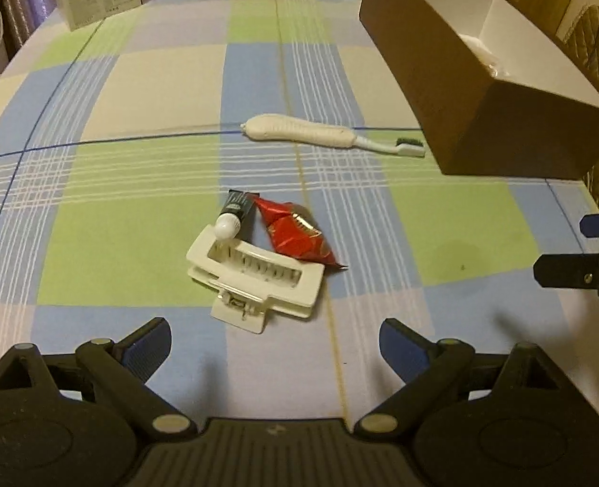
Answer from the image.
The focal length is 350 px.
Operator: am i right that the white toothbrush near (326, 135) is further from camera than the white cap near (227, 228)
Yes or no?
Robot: Yes
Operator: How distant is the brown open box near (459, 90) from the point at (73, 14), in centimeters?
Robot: Approx. 56.2 cm
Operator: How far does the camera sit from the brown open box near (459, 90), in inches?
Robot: Approx. 10.8 in
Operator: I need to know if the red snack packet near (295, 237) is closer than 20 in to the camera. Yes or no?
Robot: Yes
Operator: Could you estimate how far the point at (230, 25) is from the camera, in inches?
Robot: Approx. 17.2 in
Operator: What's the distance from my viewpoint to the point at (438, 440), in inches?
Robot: Approx. 2.1 in
